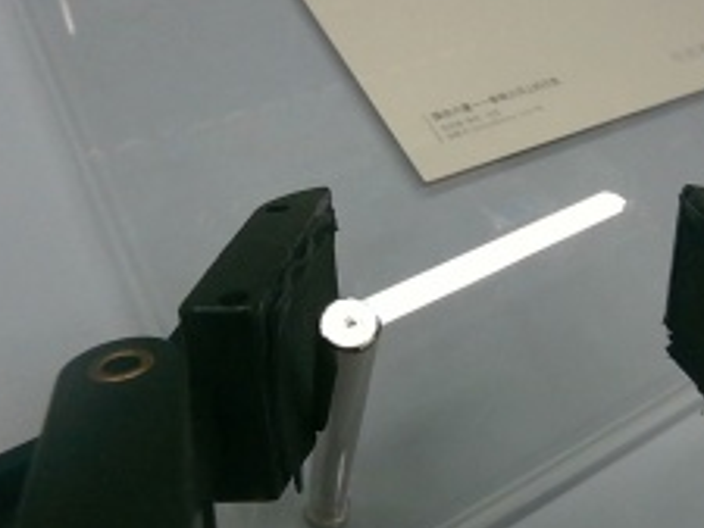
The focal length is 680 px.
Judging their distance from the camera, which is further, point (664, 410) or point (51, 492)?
point (664, 410)

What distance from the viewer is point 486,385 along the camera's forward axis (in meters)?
0.14

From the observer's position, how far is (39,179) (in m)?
0.17

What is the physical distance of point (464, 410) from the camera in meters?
0.14

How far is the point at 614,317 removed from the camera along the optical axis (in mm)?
154

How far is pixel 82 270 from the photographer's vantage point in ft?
0.50

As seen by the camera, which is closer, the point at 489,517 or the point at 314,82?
the point at 489,517

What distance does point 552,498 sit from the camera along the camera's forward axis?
0.13 metres

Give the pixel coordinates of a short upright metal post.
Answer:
(336,410)

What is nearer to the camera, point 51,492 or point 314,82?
point 51,492

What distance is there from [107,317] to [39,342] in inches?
0.50

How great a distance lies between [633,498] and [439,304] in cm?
5.9

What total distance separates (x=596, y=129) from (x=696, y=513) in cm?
11.0

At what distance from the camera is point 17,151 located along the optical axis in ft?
0.56

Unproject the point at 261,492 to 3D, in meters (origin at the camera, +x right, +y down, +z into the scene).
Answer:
(-0.010, 0.027, 0.084)

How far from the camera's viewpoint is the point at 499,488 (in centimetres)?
13.1

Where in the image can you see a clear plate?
[189, 95]

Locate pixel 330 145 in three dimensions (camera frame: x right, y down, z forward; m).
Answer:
(-0.005, -0.031, 0.182)

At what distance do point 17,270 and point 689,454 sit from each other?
14.1 cm
